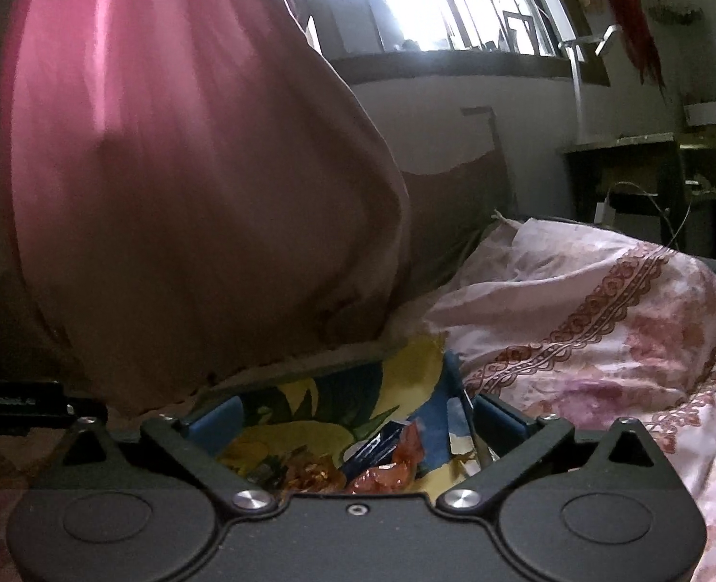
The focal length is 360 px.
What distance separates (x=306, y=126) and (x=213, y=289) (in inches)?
13.51

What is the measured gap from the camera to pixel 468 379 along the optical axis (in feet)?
1.280

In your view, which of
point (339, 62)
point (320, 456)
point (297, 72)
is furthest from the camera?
point (339, 62)

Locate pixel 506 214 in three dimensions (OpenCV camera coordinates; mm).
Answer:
(370, -195, 828)

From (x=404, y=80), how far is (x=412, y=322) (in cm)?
57.8

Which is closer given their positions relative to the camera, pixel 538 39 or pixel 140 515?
pixel 140 515

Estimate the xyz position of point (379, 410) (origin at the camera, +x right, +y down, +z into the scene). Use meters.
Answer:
(0.026, 0.144, 0.417)

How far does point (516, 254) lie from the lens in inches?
20.48

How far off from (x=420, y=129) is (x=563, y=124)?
0.452 metres

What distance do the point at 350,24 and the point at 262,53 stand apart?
332 millimetres

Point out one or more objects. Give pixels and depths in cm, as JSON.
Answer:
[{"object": "blue packet", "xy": [378, 445], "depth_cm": 35.3}, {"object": "orange-red wrapper", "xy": [392, 473], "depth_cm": 26.8}, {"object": "big pink cushion", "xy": [186, 195], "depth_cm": 58.3}, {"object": "gold wrapper", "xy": [313, 476], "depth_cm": 30.3}]

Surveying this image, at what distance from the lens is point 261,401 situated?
0.478 meters

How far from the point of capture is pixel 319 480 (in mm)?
294

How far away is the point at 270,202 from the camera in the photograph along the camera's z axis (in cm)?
60.7

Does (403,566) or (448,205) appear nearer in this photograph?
(403,566)

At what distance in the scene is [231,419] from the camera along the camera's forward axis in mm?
113

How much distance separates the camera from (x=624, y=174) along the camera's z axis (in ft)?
2.118

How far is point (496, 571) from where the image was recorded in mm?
36
